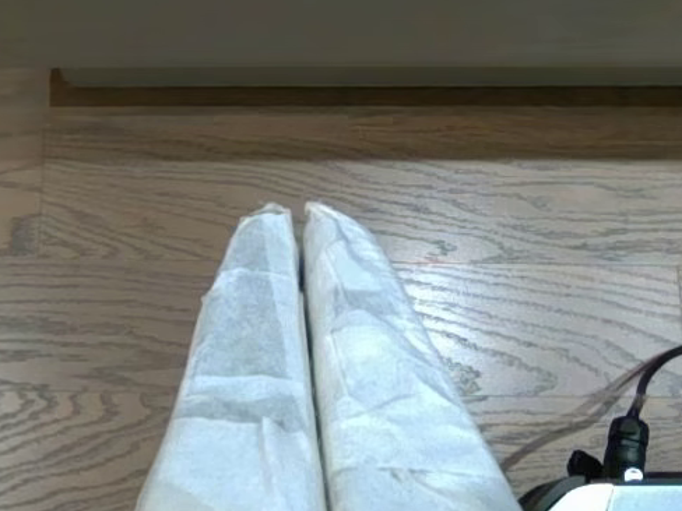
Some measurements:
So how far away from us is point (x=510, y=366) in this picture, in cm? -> It's roughly 88.2 cm from the lens.
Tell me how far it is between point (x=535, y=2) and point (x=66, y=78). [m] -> About 0.442 m apart.
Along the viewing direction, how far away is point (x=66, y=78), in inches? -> It's roughly 34.4 in from the lens.
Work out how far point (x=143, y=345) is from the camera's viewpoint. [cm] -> Somewhere near 83.7 cm.
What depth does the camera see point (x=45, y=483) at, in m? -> 0.792 m from the camera.
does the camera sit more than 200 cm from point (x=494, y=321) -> nope
